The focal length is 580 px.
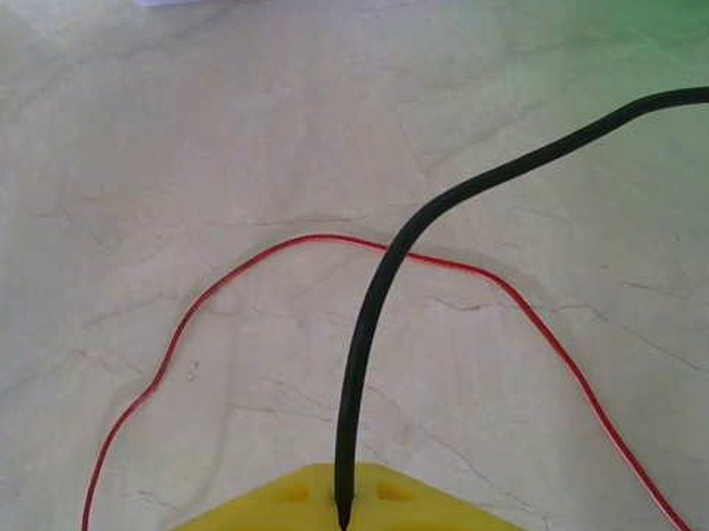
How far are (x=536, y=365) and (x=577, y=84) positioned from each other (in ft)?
0.413

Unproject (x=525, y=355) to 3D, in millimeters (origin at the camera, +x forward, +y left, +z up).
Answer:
(244, -72, -38)

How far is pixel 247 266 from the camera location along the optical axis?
315 millimetres

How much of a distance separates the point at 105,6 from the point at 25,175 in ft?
0.452

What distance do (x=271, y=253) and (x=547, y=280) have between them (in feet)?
0.465

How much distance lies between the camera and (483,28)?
0.942 feet

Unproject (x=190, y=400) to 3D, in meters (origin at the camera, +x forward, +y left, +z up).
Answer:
(0.311, 0.090, -0.074)

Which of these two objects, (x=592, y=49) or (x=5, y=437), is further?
(x=5, y=437)

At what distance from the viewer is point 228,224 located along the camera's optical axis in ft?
1.072

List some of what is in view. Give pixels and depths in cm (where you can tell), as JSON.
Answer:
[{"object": "black cable", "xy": [378, 306]}, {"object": "red cable", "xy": [312, 239]}, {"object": "table", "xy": [91, 144], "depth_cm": 39.3}]

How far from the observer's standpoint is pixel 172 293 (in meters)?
0.333

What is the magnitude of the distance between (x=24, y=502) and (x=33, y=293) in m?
0.135

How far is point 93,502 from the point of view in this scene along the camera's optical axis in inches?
12.76

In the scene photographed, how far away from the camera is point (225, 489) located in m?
0.290

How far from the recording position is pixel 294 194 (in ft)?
1.023

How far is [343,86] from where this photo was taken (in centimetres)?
31.5

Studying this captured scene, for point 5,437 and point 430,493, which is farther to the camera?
point 5,437

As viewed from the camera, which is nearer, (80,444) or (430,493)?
(430,493)
